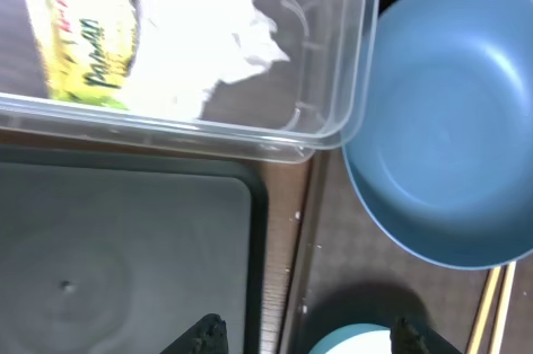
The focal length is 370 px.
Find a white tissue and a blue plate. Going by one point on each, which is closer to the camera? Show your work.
White tissue: at (207, 45), depth ≈ 24.4 cm
Blue plate: at (470, 150), depth ≈ 30.7 cm
Depths: 24.4 < 30.7
Answer: white tissue
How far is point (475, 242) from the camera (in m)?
0.281
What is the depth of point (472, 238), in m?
0.286
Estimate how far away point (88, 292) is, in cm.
25.5
